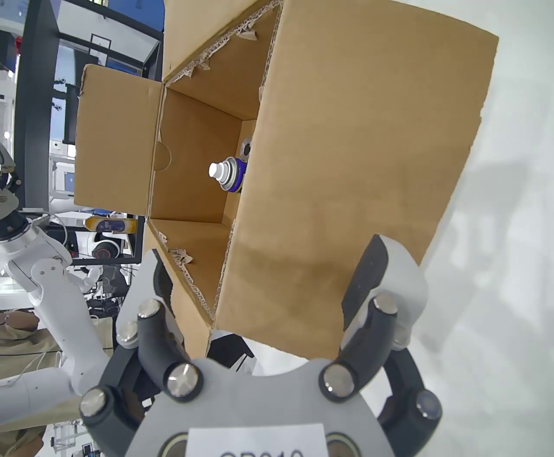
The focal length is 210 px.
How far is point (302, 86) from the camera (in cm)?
11.6
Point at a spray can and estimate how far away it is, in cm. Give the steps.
Location: (230, 172)
Edges: (222, 189), (230, 157)
Size in pixels = √((230 − 222)² + (189 − 157)²) = 33 px
Physical size ≈ 4.1 cm
Distance = focal length × physical size ÷ size in pixels = 210 × 4.1 ÷ 33 = 26.1 cm
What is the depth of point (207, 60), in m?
0.21
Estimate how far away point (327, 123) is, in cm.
11.9
